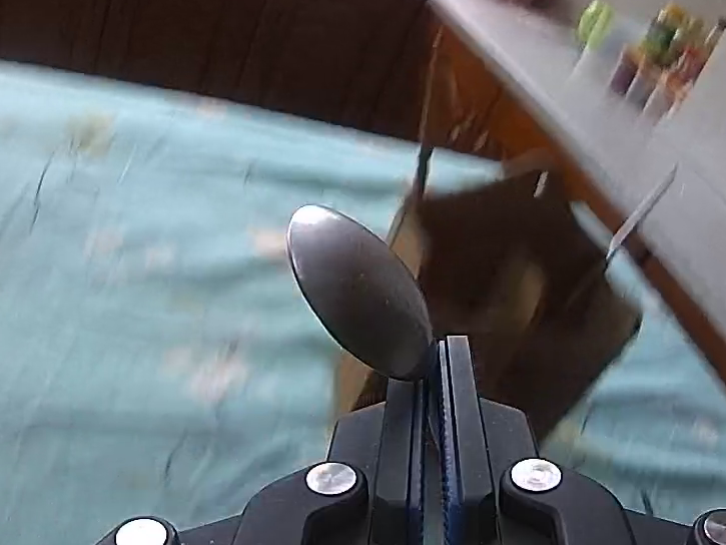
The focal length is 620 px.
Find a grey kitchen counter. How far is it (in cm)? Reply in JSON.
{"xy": [622, 154], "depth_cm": 94.7}
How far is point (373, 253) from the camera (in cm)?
11.7
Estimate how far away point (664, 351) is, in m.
0.581
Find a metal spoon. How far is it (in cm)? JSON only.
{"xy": [358, 292], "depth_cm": 11.2}
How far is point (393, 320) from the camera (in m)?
0.112
